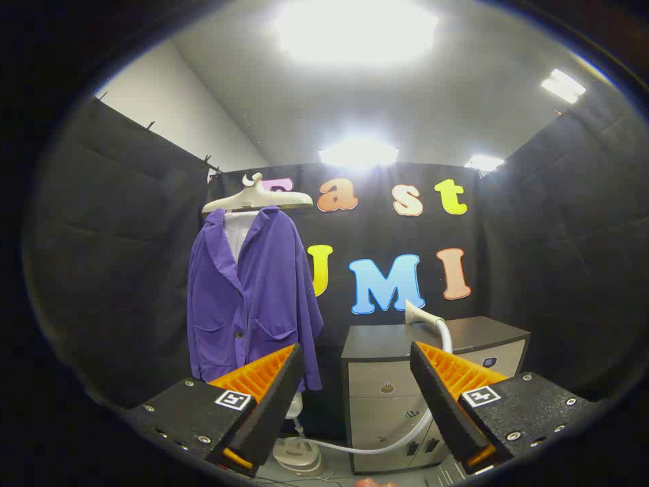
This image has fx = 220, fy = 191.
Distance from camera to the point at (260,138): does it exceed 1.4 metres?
yep
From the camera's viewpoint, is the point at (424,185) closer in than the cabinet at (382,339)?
nope
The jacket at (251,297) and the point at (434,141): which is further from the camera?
point at (434,141)
